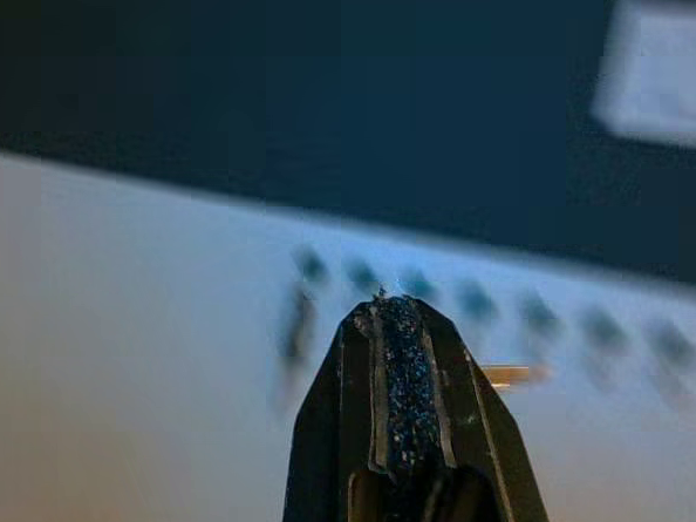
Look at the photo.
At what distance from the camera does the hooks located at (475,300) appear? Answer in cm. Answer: Roughly 32 cm.
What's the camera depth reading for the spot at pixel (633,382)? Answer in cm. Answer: Roughly 30 cm from the viewpoint.
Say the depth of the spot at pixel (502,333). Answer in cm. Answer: Its depth is about 32 cm.
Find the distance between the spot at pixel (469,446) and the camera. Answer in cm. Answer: 7 cm from the camera.
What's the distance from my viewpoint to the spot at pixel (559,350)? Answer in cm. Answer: Roughly 31 cm from the viewpoint.
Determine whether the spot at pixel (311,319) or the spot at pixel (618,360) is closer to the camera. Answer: Closer: the spot at pixel (618,360)
